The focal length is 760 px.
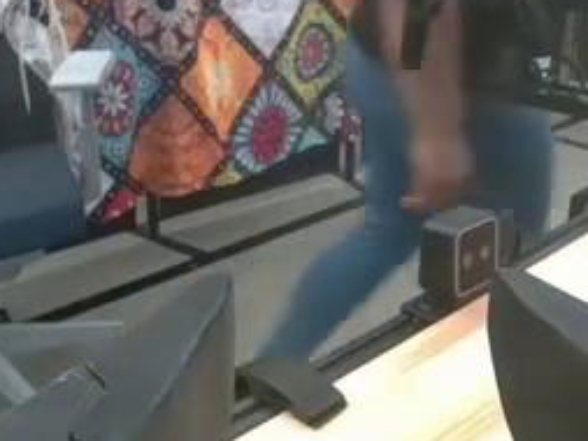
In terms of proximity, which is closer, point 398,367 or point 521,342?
point 521,342

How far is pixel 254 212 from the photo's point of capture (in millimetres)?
2690

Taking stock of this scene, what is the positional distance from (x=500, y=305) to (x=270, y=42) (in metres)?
2.503

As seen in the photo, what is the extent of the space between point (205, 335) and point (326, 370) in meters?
0.333

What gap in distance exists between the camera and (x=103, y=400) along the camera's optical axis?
0.223ft

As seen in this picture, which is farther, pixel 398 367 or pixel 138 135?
pixel 138 135

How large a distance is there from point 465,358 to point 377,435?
85mm

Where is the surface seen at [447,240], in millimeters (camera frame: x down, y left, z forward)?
(11, -91, 453)

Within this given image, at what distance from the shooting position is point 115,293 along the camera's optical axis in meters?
2.174

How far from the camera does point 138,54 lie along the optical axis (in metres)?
2.190

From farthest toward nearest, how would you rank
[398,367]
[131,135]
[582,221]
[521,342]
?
1. [131,135]
2. [582,221]
3. [398,367]
4. [521,342]

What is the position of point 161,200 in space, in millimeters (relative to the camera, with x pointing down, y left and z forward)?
(-68, 435, 2499)

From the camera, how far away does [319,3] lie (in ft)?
8.602

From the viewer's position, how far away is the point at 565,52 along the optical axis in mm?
910

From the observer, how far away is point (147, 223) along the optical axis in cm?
248.9

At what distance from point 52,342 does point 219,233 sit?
33.18 inches

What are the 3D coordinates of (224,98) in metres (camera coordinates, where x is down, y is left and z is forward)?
(-0.402, 0.228, 2.466)

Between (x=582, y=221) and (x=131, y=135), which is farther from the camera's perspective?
(x=131, y=135)

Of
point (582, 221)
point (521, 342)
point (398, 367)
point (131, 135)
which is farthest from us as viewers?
point (131, 135)

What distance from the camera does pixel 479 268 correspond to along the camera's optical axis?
47.6 centimetres

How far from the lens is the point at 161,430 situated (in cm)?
6.8

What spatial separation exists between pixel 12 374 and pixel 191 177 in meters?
1.016

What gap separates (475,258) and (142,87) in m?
1.903
